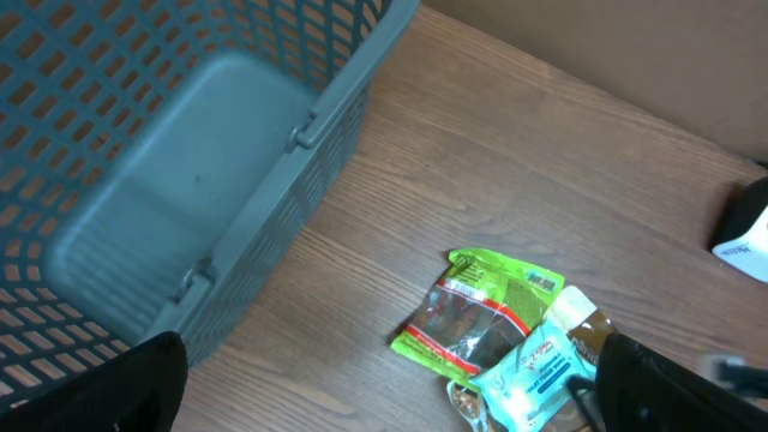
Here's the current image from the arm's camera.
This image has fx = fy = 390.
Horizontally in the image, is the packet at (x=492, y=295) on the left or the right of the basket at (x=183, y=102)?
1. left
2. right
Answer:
2
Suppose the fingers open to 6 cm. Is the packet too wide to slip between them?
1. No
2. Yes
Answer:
2
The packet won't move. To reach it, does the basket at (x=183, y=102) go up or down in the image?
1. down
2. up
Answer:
1
